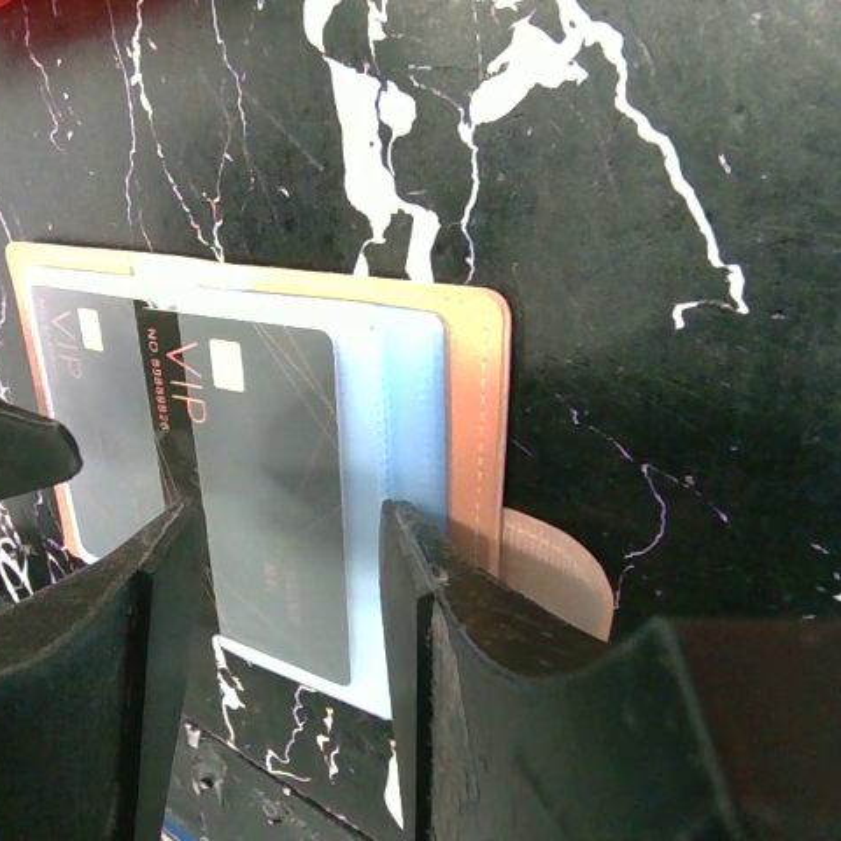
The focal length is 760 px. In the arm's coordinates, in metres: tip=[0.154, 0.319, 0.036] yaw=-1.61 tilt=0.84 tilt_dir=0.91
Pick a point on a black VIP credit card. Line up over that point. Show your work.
Black VIP credit card: at (240, 375)
Going straight down, the gripper lands at: (337, 490)
Gap right in the image ≈ -0.027 m
Gap up in the image ≈ 0.019 m
Image right, in the arm's axes = (cos(yaw), sin(yaw)) = (cos(-1.61), sin(-1.61)) = (-0.039, -0.999)
Image up, in the arm's axes = (-sin(yaw), cos(yaw)) = (0.999, -0.039)
Move = gap right · image right + gap up · image up = -0.027 · (-0.039, -0.999) + 0.019 · (0.999, -0.039) = (0.020, 0.026) m
Goal = tip + move = (0.154, 0.319) + (0.020, 0.026) = (0.174, 0.345) m
Length of the move = √(0.020² + 0.026²) = 0.033 m
Already lined up (within 0.02 m)? 0.033 ≥ 0.02, so no
